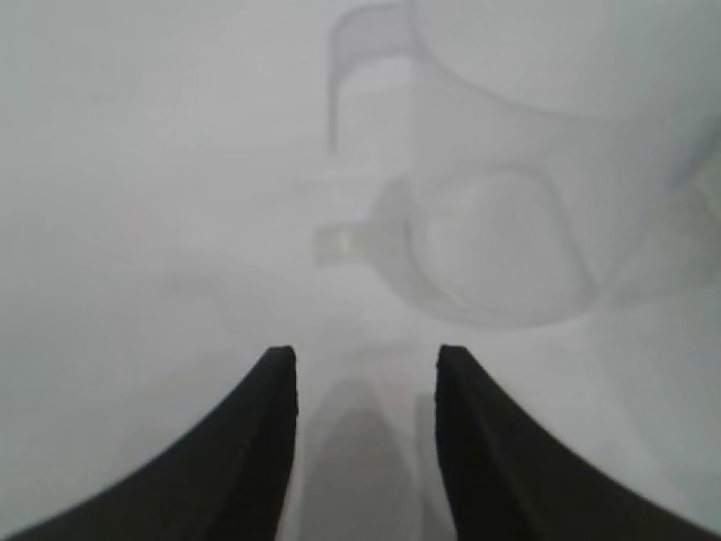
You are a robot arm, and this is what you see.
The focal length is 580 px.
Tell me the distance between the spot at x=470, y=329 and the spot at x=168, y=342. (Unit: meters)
Roughly 0.083 m.

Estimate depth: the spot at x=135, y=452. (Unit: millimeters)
I'd say 141 mm.

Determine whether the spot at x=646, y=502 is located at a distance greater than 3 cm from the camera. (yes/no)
yes

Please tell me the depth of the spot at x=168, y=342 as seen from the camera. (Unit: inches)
It's roughly 6.3 in from the lens.

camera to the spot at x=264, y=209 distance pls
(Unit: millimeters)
It's 190 mm away.

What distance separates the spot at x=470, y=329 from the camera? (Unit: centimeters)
I'd say 16.1 cm.

